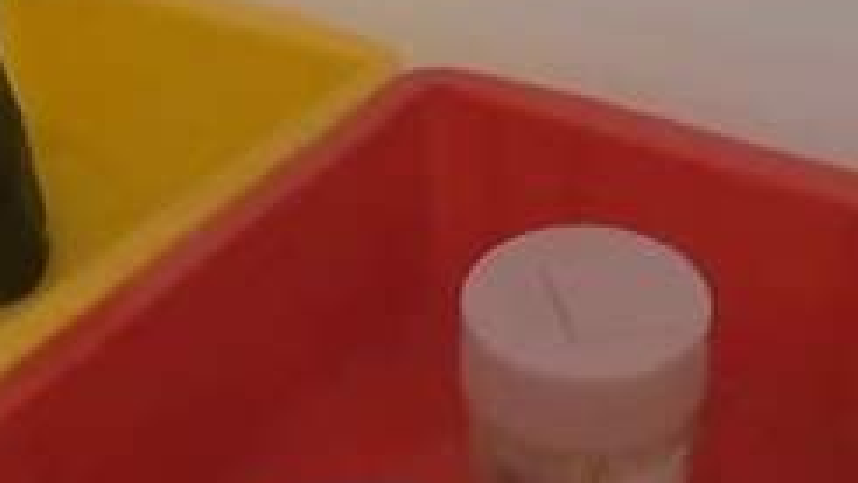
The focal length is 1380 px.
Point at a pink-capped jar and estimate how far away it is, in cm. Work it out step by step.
Position in the image: (586, 320)
Edges: (471, 432), (691, 432)
Size in pixels = 691 − 471 = 220 px
Physical size ≈ 4.4 cm
Depth = focal length × physical size / size in pixels = 1380 × 4.4 / 220 = 27.6 cm
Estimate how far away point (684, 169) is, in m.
0.337
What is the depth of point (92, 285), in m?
0.315
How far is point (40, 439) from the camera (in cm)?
29.2
